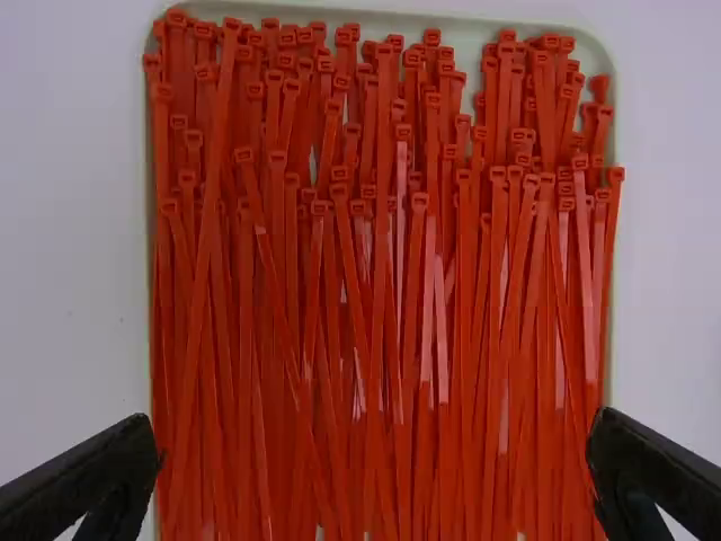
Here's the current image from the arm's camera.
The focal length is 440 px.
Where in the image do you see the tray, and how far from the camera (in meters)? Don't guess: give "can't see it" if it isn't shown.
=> (605,67), 0.258 m
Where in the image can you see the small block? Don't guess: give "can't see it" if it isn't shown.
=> can't see it
